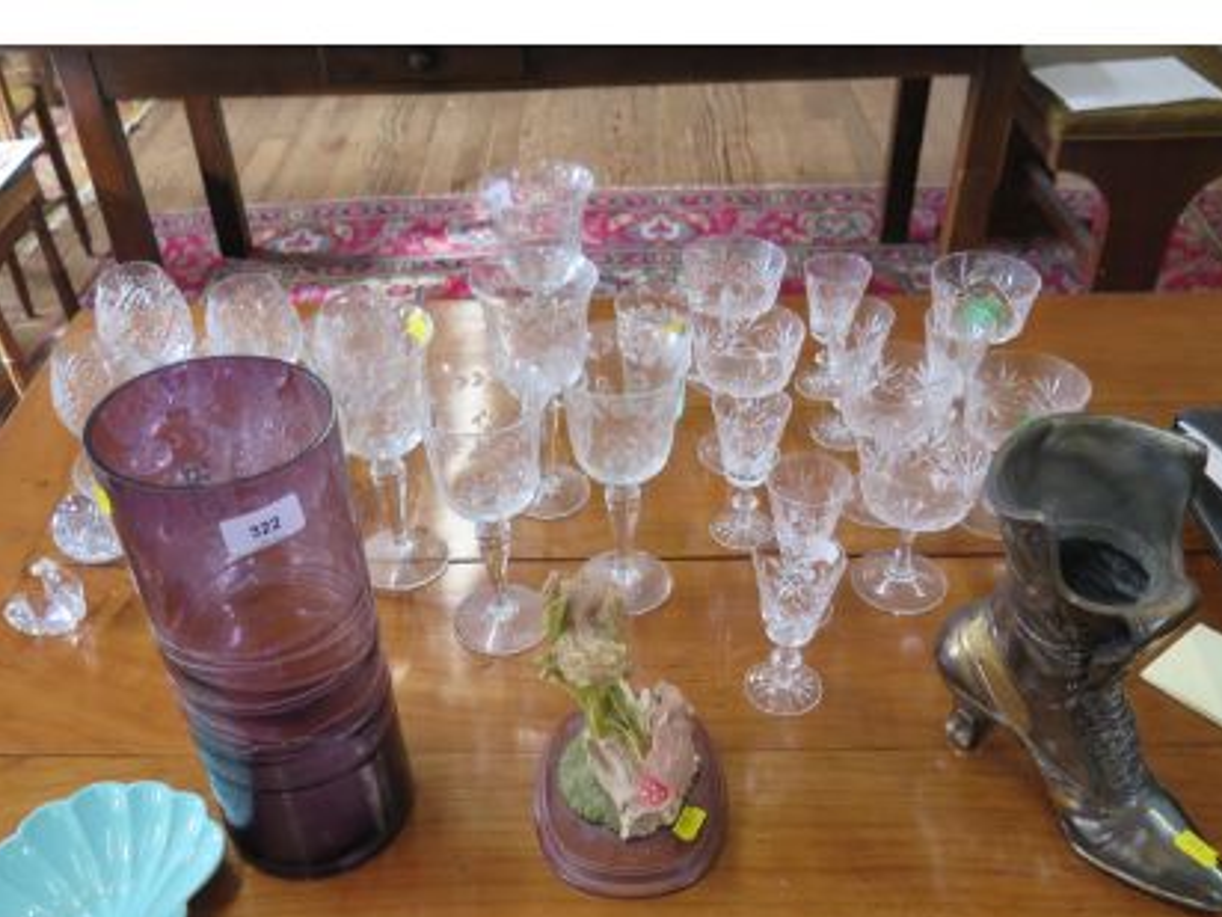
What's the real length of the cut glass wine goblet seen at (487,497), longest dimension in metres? 0.153
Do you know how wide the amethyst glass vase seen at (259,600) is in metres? 0.097
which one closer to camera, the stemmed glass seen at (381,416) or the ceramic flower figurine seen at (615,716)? ceramic flower figurine
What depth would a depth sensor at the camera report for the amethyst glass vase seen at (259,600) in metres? 0.782
